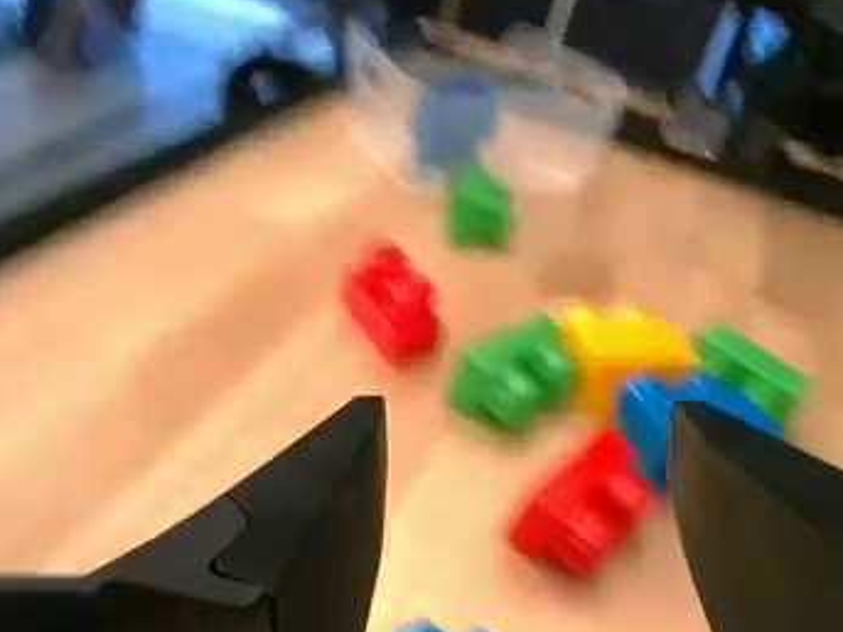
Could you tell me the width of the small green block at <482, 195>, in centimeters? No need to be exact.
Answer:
4 cm
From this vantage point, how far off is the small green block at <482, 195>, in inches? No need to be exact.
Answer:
21 in
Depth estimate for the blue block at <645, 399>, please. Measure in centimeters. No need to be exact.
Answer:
38 cm
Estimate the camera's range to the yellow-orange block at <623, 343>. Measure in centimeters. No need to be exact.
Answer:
41 cm
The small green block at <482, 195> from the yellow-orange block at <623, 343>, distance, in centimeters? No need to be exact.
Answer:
16 cm
